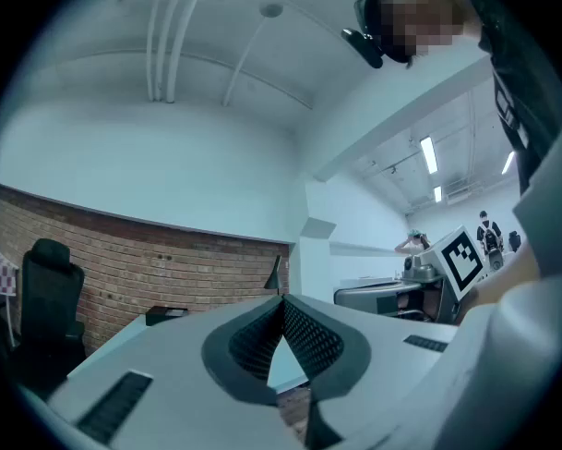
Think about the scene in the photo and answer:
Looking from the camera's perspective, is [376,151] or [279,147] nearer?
[279,147]

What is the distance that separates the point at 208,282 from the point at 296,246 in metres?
0.828

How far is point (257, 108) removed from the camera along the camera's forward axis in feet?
5.154

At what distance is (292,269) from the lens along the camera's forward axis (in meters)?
1.287

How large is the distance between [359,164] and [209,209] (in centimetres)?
285.3

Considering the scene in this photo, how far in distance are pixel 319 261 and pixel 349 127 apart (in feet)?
4.434

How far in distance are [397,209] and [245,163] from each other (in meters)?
5.350

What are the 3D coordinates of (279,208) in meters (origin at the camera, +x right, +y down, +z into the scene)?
(-0.018, -0.164, 1.358)

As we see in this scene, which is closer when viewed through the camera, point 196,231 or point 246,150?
point 196,231

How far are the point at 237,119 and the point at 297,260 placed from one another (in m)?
1.784

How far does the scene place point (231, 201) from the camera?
3.656 ft

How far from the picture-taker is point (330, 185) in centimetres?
202.8

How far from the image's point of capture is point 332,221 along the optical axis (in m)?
1.373

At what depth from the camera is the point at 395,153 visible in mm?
2120

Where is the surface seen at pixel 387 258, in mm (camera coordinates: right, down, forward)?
(2546, 796, 2791)

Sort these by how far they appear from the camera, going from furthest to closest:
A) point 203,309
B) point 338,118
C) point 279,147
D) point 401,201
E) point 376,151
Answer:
1. point 401,201
2. point 376,151
3. point 279,147
4. point 338,118
5. point 203,309

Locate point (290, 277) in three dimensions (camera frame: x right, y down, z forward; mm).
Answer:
(89, 514, 1298)

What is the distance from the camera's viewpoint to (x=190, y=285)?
34.46 inches

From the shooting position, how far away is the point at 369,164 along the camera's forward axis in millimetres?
2433

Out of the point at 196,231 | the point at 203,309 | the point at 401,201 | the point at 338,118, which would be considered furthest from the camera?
the point at 401,201

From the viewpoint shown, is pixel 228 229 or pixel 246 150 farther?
pixel 246 150

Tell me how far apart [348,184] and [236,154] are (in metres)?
2.031

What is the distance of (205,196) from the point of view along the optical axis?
1.010 meters
